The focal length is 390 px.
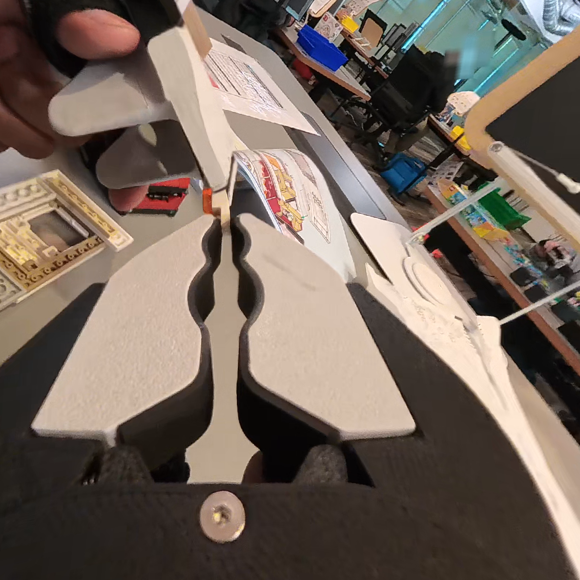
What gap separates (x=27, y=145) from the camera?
164mm

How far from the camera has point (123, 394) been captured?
0.068 meters

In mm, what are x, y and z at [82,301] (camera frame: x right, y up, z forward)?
(-48, -2, 85)

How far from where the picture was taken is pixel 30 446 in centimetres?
5.9

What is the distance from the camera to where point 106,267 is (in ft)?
0.720

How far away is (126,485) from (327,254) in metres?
0.329

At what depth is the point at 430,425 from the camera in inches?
2.84

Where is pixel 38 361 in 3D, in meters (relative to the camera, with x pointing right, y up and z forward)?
(-0.048, -0.014, 0.071)

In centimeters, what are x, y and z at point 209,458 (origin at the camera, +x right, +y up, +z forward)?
(-4.2, -8.2, 20.1)

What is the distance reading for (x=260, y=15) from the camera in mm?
1989

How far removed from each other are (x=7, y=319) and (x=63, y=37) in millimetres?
124

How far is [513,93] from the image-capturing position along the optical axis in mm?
510

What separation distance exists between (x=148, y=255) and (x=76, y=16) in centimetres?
8.9

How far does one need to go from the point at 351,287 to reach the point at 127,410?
0.188ft

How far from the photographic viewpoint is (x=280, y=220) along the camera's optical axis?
1.025 ft

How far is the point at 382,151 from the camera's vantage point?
449.4 centimetres
